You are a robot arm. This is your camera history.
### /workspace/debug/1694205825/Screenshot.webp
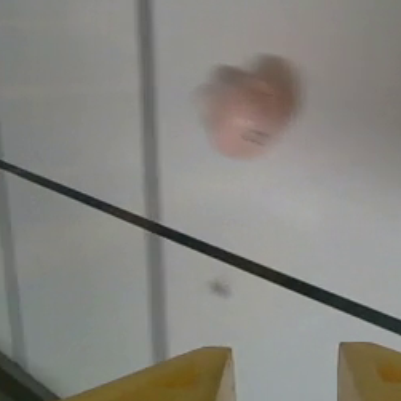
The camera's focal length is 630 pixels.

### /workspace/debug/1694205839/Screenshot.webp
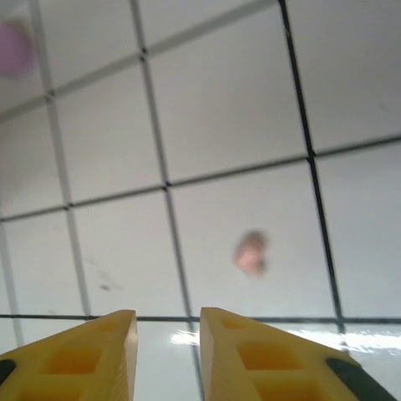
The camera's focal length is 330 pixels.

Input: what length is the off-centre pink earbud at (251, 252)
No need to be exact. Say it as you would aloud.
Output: twenty-nine millimetres
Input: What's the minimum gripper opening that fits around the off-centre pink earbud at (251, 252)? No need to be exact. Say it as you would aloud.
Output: twenty millimetres
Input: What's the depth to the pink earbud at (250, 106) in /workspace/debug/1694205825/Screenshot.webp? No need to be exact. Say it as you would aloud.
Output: one hundred sixty-one millimetres
